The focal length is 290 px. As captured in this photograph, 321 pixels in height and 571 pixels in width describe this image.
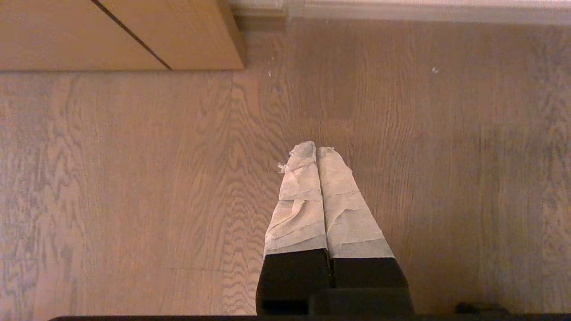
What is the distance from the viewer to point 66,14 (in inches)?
15.60

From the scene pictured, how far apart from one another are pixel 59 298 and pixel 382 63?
33.16 inches

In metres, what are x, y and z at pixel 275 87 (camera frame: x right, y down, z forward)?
(-0.024, -0.166, 0.621)

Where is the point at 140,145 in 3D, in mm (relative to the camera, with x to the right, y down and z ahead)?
(-313, -42, 618)

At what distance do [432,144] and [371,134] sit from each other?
129 mm

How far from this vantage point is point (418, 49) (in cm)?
62.2

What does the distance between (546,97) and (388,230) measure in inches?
17.40

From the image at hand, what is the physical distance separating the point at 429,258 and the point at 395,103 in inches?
13.02

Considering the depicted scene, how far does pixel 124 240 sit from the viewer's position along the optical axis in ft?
1.991

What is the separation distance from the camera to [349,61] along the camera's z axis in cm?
62.3

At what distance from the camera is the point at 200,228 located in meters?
0.605

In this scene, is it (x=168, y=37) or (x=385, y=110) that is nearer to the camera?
(x=168, y=37)

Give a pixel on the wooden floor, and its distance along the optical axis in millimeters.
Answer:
[133, 179], 614 millimeters

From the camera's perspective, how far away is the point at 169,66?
586mm

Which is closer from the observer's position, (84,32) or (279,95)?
(84,32)

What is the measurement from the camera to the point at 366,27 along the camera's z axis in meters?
0.627

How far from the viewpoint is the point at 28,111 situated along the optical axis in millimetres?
627
